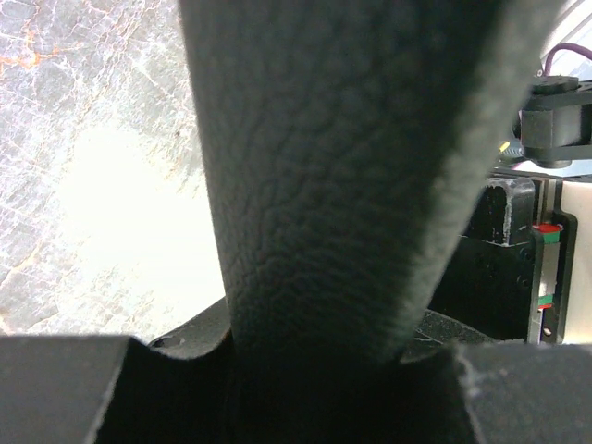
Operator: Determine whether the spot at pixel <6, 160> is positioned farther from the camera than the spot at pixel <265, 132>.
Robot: Yes.
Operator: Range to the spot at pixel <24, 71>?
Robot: 30.2cm or so.
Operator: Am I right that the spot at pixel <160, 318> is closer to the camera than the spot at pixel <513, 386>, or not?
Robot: No.
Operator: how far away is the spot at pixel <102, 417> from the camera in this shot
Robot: Estimated at 3.0cm.
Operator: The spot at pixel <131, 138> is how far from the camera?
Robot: I'd estimate 34.5cm.
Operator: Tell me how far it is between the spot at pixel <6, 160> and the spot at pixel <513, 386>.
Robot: Around 40.3cm.
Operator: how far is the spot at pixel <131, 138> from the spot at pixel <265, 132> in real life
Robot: About 34.2cm.
